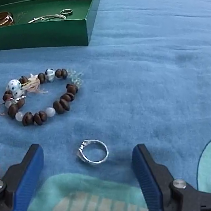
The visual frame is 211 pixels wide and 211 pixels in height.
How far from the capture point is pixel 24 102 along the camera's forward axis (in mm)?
152

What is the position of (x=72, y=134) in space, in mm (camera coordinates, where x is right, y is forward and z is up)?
(-24, 136, -22)

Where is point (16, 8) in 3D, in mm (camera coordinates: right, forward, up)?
(-192, 337, 212)

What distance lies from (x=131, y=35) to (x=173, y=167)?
17.2 cm

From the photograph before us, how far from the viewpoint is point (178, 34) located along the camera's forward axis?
231 mm

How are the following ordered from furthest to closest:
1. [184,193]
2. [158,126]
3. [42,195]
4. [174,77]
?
[174,77] > [158,126] > [42,195] > [184,193]

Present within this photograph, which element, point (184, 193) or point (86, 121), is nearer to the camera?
point (184, 193)

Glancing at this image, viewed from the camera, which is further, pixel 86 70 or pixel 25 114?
pixel 86 70

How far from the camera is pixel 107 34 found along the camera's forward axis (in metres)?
0.23

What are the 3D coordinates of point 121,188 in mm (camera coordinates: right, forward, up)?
(11, 111, -53)

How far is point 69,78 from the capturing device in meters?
0.17

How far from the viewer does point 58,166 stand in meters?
0.12

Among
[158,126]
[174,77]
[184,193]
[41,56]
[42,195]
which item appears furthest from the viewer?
[41,56]

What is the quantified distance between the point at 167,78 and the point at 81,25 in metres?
0.11

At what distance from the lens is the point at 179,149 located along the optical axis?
4.91 inches

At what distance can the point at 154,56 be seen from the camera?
7.73 inches

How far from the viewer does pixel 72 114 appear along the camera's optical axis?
14.7cm

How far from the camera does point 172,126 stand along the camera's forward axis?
0.450 feet

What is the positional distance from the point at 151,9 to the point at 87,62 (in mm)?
192

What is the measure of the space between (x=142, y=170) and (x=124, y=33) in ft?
0.62

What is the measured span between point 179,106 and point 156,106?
20 millimetres

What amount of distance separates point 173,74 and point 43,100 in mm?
125

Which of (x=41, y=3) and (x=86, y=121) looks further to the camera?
(x=41, y=3)
